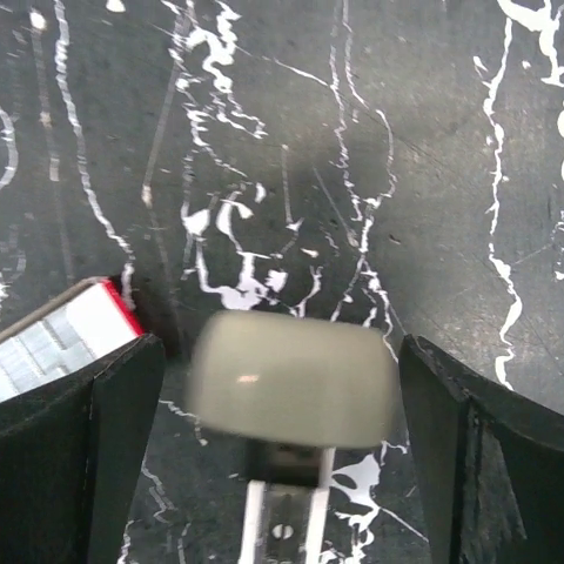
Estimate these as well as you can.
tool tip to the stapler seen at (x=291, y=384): 13 mm
